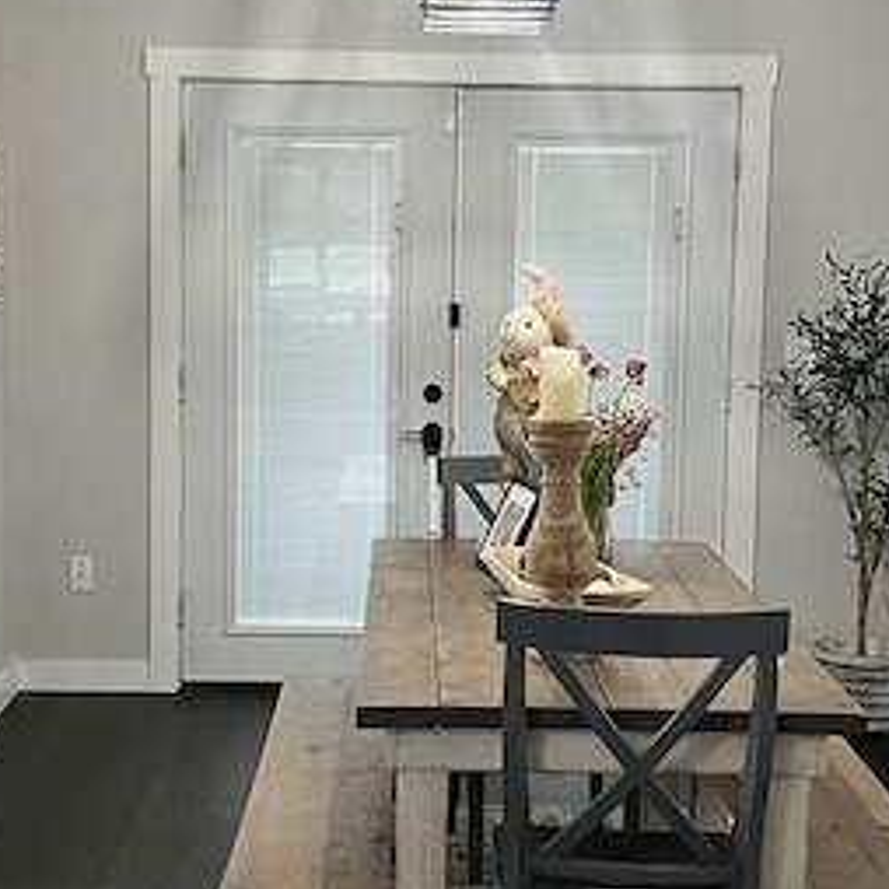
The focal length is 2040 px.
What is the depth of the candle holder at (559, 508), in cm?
380.5
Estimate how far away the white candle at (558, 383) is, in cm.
360.2
